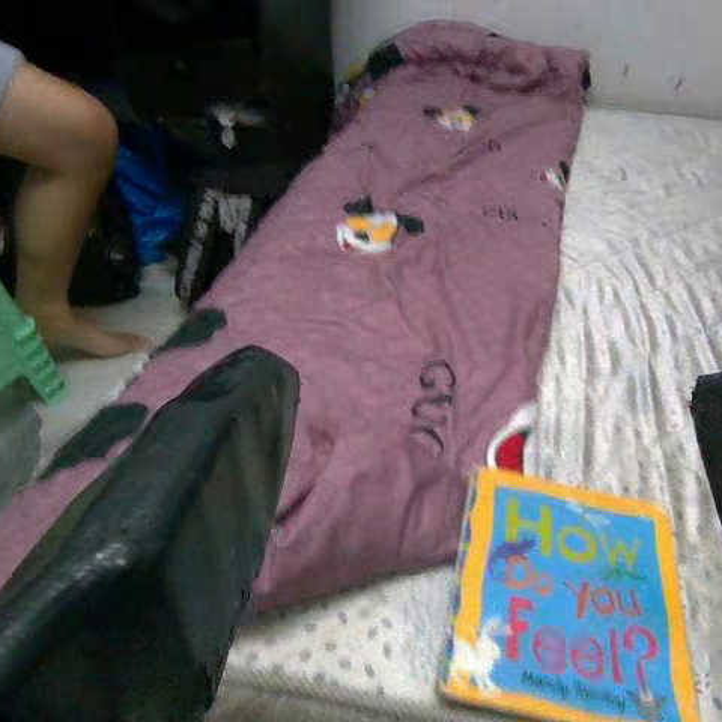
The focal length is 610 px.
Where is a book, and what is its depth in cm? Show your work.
Pixel: (567, 612)
Edge pixels: (457, 584), (685, 620)
Size in pixels = √((685 - 457)² + (620 - 584)²) = 231 px
Actual size ≈ 16.6 cm
Distance from the camera = focal length × actual size / size in pixels = 610 × 16.6 / 231 = 43.8 cm
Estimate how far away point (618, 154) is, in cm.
118.1
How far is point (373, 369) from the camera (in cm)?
62.0
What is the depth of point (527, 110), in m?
1.24
